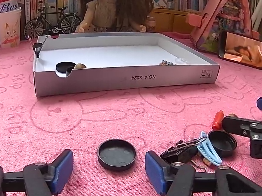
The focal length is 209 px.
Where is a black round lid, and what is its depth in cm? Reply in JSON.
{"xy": [116, 154], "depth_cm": 17.9}
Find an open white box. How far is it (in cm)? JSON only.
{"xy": [125, 81], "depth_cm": 28.6}
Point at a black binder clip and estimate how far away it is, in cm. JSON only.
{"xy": [178, 150], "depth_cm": 17.3}
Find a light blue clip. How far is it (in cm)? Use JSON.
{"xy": [210, 149], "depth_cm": 18.0}
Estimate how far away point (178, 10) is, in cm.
65.7
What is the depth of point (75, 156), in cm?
17.9
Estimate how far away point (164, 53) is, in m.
0.459
